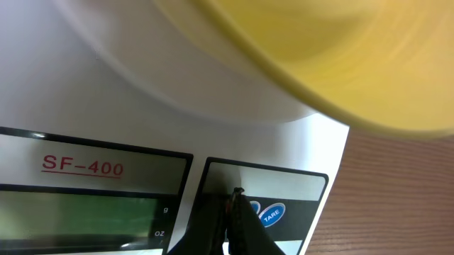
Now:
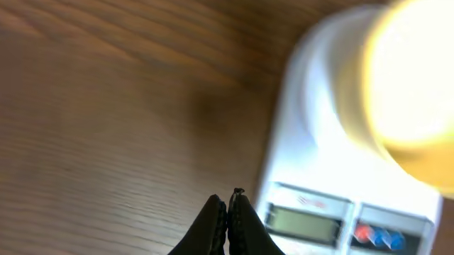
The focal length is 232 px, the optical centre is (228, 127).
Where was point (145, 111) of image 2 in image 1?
out of view
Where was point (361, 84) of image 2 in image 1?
out of view
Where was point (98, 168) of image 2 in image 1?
out of view
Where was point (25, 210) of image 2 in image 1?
out of view
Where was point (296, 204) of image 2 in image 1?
[34, 172]
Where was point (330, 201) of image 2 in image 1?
[131, 158]
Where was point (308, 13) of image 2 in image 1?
out of view
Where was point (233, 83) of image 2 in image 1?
out of view
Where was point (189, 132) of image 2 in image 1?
out of view
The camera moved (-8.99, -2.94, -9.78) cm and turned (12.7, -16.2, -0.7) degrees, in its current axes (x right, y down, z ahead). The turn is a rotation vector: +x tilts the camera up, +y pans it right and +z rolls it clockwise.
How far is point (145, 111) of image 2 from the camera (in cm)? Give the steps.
Same point in image 1: out of view, so can't triangulate
Depth by eye ≈ 18.5 cm
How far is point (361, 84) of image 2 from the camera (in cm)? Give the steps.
Same point in image 1: out of view, so can't triangulate
Depth by eye ≈ 12.3 cm
